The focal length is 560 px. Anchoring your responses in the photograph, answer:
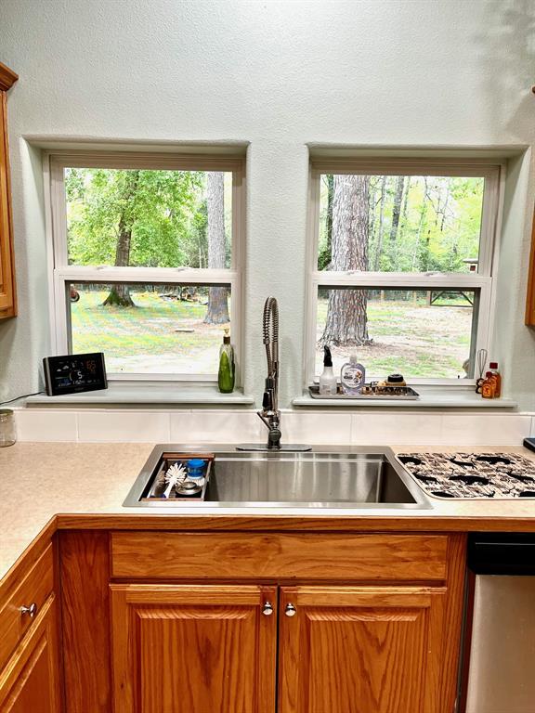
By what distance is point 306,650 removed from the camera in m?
1.55

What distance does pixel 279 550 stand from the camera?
5.02ft

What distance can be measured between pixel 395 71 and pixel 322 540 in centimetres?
157

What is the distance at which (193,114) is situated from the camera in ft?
6.37

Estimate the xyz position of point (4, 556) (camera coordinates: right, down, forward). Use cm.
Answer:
(-58, 44, 123)

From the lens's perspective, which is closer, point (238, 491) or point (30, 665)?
point (30, 665)

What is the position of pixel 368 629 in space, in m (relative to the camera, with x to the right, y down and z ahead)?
(0.28, 0.75, 1.54)

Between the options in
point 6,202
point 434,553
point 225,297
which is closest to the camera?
point 434,553

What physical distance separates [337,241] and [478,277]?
1.87ft

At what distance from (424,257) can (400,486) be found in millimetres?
939

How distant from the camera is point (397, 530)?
153 centimetres

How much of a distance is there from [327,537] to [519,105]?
1.60m

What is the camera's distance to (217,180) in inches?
85.8

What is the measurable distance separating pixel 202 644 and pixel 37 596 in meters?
0.47

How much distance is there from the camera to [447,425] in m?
2.11

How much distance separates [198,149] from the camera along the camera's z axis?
2049 millimetres

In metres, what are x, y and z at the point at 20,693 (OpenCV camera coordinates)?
(-0.55, 0.75, 1.24)

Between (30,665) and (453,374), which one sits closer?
(30,665)

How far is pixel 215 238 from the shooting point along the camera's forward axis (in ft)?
7.23

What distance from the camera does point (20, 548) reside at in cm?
127

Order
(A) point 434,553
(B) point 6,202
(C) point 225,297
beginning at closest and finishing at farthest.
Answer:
1. (A) point 434,553
2. (B) point 6,202
3. (C) point 225,297

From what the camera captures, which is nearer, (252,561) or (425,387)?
(252,561)

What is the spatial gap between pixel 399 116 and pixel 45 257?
1.39 metres
